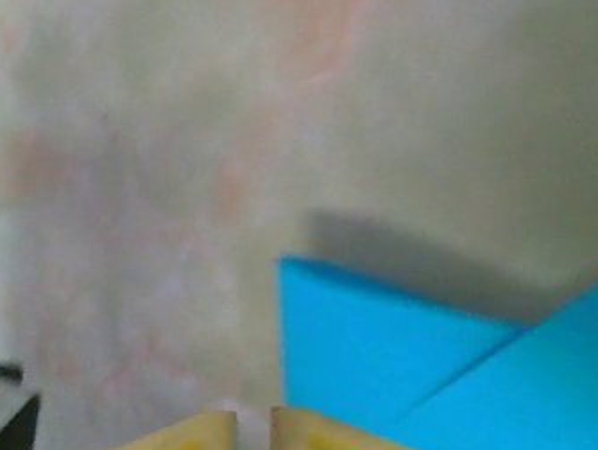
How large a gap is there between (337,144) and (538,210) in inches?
1.62

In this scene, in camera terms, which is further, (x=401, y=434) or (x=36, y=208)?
(x=36, y=208)

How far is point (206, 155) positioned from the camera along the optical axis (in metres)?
0.166

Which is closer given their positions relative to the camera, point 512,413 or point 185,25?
point 512,413

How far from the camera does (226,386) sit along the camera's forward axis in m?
0.181

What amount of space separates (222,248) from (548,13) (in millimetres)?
94

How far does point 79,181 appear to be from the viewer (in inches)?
8.47

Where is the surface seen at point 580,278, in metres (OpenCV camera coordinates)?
(0.042, 0.008, 0.108)

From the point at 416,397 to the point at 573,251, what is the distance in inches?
1.52

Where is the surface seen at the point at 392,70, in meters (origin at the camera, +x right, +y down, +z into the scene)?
(0.016, -0.027, 0.123)

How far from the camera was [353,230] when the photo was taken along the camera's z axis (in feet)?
0.453

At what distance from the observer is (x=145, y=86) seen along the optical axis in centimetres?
17.8

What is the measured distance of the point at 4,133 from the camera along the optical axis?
0.250m

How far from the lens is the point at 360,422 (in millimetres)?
139

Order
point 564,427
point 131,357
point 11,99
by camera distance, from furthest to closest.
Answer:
1. point 11,99
2. point 131,357
3. point 564,427

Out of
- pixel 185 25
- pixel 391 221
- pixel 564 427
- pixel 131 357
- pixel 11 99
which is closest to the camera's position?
pixel 564 427

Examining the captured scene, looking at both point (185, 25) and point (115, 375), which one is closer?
point (185, 25)

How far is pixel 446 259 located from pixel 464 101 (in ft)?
0.091

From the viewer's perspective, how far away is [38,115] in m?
0.227

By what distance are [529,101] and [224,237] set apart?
8.4 cm

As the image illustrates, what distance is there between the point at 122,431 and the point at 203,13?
5.60 inches

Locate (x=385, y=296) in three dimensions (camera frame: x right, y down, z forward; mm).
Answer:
(15, 13, 130)

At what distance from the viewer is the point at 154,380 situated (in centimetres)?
20.7
